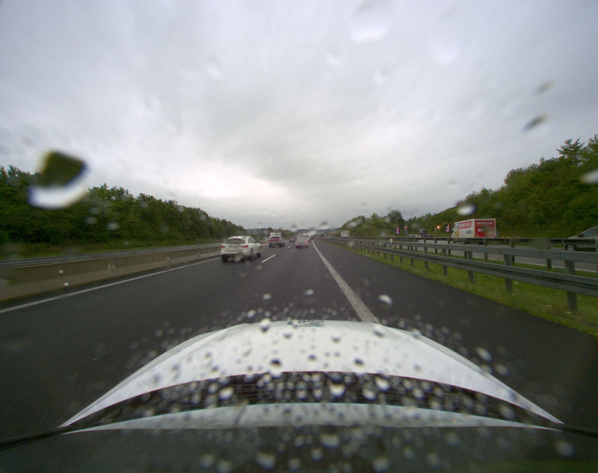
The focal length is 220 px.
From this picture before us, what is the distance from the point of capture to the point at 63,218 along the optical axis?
1255 inches

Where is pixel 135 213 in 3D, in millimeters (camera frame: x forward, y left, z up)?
(47119, 35419, 4452)

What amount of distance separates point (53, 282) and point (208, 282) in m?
4.40

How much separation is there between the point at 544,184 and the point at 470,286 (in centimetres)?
4537

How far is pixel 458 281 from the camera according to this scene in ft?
22.6

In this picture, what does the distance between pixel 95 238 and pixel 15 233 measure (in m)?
10.1

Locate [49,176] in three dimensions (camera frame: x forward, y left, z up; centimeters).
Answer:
(3297, 3740, 856)

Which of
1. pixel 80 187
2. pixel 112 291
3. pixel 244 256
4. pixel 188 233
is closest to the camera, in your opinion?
pixel 112 291

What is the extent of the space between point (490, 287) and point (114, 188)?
196 feet

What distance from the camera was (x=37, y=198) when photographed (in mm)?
27049

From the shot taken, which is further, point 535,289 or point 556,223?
point 556,223

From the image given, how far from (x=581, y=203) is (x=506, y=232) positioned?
1501 centimetres

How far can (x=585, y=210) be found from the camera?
23.5 meters

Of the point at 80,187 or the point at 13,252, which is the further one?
the point at 80,187

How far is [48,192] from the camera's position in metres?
31.5

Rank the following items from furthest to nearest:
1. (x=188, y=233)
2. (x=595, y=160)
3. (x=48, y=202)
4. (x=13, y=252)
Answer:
1. (x=188, y=233)
2. (x=48, y=202)
3. (x=595, y=160)
4. (x=13, y=252)

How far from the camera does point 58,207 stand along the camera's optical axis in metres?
31.9

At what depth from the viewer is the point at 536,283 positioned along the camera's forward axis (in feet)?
15.2

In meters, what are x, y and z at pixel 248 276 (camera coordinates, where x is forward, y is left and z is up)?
(8.83, 2.17, -1.60)

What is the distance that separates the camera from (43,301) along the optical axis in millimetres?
5682

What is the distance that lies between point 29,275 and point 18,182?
37.8m

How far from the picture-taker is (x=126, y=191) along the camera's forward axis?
46754 millimetres
